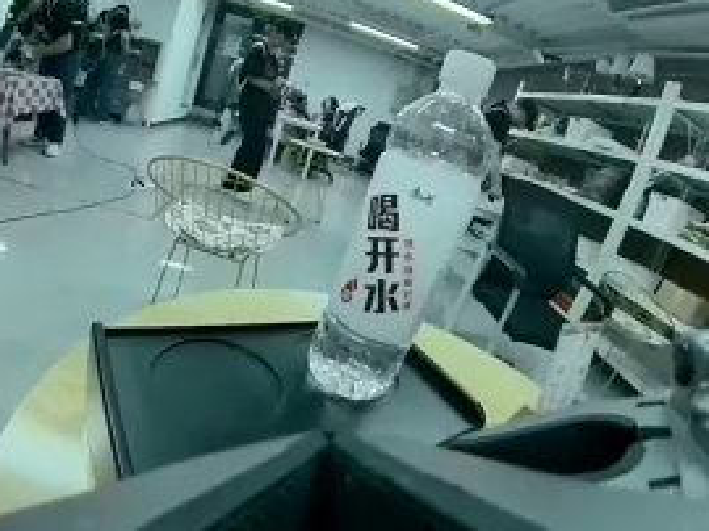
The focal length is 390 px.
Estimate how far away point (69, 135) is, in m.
3.734
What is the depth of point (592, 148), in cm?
279.2
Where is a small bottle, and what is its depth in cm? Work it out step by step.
Position in the image: (442, 151)
Edge pixels: (363, 209), (456, 245)
Span in pixels = √((456 - 363)² + (245 - 209)²) = 100 px
Real span ≈ 5.7 cm
Depth = focal length × real span / span in pixels = 390 × 5.7 / 100 = 22.2 cm
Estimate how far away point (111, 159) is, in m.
3.455
